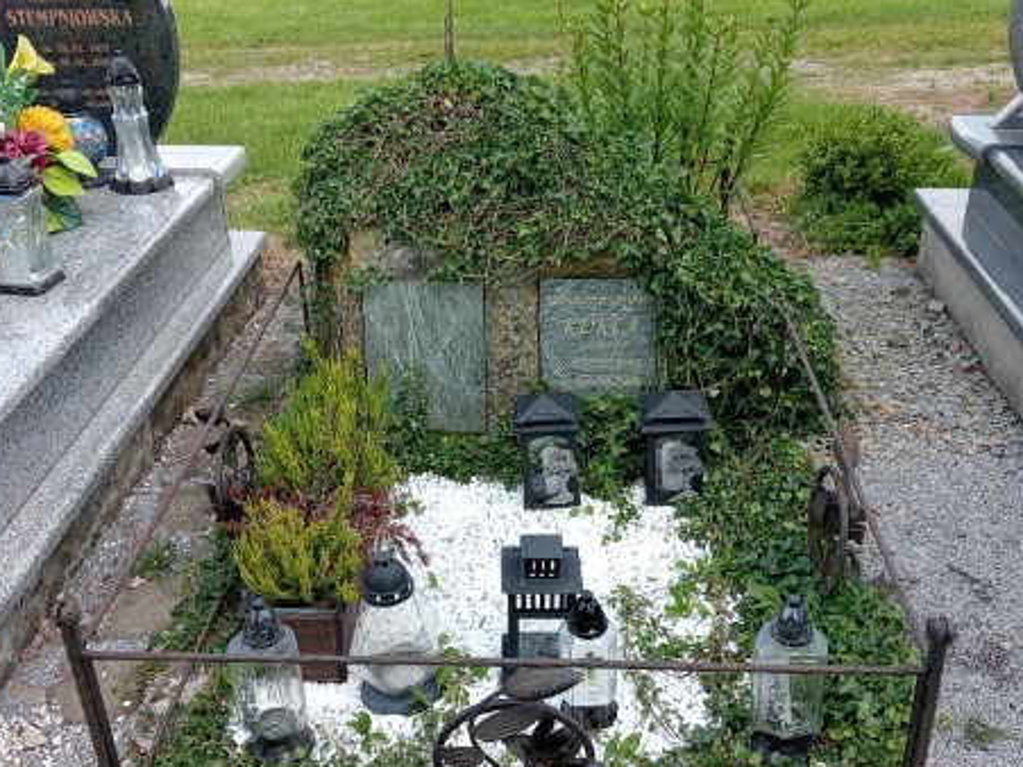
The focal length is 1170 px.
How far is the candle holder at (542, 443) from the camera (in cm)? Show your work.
Endpoints: (543, 392), (548, 508)
Real size ≈ 25.3 cm
Size in pixels = √((548 - 543)² + (508 - 392)²) = 116 px
Distance from the camera = focal length × real size / size in pixels = 1170 × 25.3 / 116 = 255.2 cm
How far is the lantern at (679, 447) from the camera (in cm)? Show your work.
Endpoints: (667, 390), (671, 504)
Real size ≈ 24.8 cm
Size in pixels = √((671 - 667)² + (504 - 390)²) = 114 px
Distance from the camera = focal length × real size / size in pixels = 1170 × 24.8 / 114 = 254.5 cm
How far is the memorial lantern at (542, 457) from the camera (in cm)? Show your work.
Endpoints: (543, 392), (550, 508)
Real size ≈ 25.4 cm
Size in pixels = √((550 - 543)² + (508 - 392)²) = 116 px
Distance from the camera = focal length × real size / size in pixels = 1170 × 25.4 / 116 = 256.2 cm
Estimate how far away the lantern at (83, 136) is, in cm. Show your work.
Endpoints: (66, 86), (104, 185)
Real size ≈ 30.0 cm
Size in pixels = √((104 - 66)² + (185 - 86)²) = 106 px
Distance from the camera = focal length × real size / size in pixels = 1170 × 30.0 / 106 = 331.1 cm
